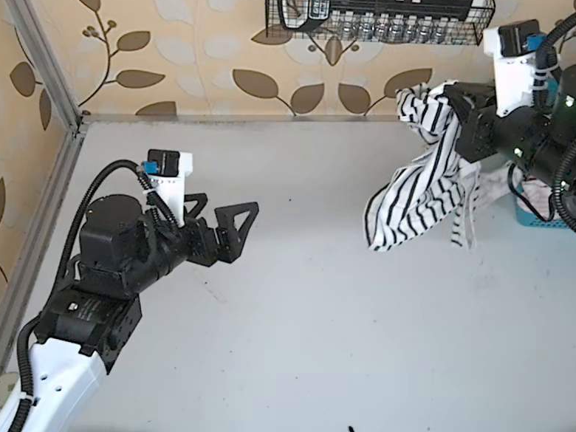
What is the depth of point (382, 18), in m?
0.869
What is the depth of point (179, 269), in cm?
65.9
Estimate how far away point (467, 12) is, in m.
0.867
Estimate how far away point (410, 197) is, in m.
0.701
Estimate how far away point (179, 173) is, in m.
0.648
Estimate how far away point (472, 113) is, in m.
0.558
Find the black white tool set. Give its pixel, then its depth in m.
(377, 5), 0.850 m
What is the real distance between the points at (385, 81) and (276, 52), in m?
0.251
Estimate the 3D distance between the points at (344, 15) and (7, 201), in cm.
70.2
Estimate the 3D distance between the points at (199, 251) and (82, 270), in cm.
14.0
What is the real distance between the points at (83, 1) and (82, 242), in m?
0.667
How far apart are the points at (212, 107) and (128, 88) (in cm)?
18.8
